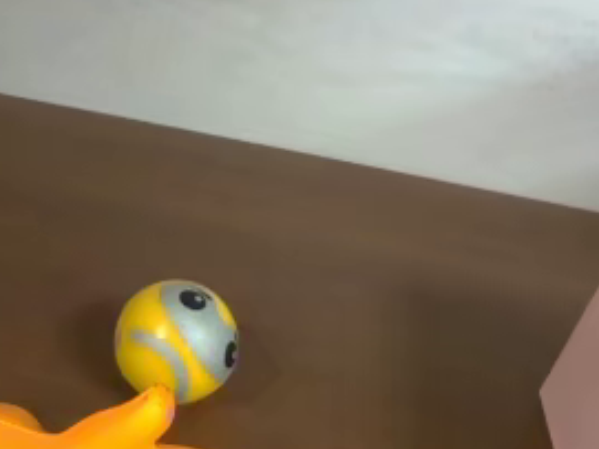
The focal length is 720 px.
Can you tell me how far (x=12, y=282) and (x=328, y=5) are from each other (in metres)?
0.33

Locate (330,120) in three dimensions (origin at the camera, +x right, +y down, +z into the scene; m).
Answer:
(0.023, -0.086, 0.618)

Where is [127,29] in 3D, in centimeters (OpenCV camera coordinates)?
(-14.3, -16.0, 58.7)

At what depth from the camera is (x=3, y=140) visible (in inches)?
21.19

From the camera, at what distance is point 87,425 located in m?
0.22

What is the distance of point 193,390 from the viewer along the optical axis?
0.31 meters

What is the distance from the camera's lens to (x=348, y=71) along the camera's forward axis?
59.8cm

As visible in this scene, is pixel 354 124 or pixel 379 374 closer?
pixel 379 374

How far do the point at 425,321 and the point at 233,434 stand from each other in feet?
0.54

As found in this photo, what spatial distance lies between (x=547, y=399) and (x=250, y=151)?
316 mm

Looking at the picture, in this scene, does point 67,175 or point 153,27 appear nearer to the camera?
point 67,175

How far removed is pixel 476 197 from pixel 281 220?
190mm

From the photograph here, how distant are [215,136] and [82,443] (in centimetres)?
43.4

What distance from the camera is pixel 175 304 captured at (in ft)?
1.02

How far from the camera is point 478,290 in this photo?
494mm

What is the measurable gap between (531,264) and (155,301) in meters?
0.32

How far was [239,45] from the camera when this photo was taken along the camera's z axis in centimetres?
59.0

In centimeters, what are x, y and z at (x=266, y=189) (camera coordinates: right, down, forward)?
(-2.7, -2.7, 55.9)

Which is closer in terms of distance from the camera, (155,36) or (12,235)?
(12,235)

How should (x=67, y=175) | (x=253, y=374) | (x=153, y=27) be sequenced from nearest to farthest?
(x=253, y=374) < (x=67, y=175) < (x=153, y=27)

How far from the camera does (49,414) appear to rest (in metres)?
0.31

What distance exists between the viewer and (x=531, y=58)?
0.59 m

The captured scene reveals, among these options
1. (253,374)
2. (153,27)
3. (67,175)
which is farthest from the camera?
(153,27)
